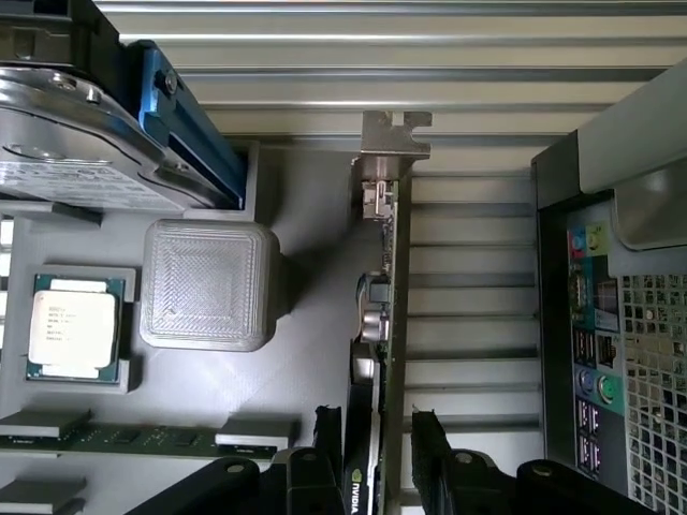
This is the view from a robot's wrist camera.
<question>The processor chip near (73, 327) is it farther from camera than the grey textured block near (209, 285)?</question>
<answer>yes</answer>
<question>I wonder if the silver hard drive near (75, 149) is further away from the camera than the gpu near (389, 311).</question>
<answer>no</answer>
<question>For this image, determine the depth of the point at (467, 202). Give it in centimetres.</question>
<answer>24 centimetres</answer>
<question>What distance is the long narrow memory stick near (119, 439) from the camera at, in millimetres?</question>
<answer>209 millimetres</answer>
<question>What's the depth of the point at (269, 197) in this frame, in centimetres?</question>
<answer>23 centimetres</answer>
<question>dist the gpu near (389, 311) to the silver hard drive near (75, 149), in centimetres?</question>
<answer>11 centimetres</answer>
